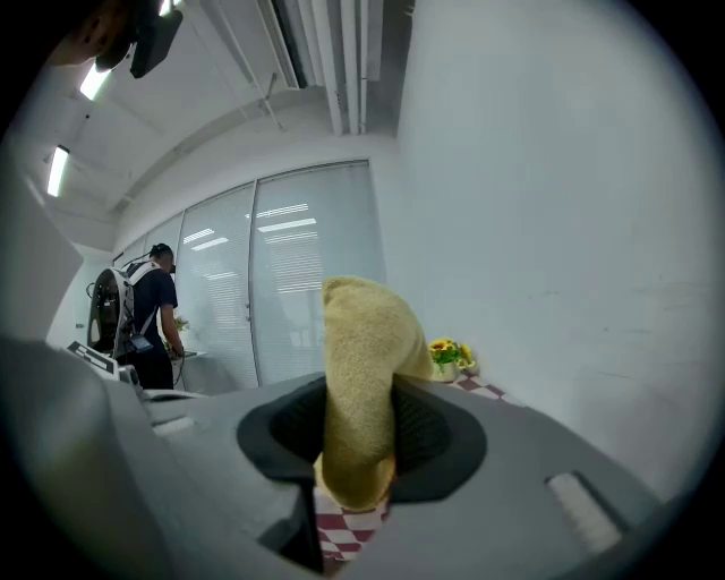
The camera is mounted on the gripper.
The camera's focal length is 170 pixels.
Query: From this vantage point, how far off is the cloth @ 363,374 (cm)?
Result: It's 8.9 cm away.
Query: The cloth @ 363,374 and the spot at 347,267: distance (cm)?
Result: The distance is about 116.8 cm.
Query: checking depth order, the spot at 486,374 or the spot at 347,267 nearer the camera?
Result: That's the spot at 486,374.
Query: Say which is nearer to the lens: the spot at 219,320 or the spot at 424,203.
Result: Closer: the spot at 424,203
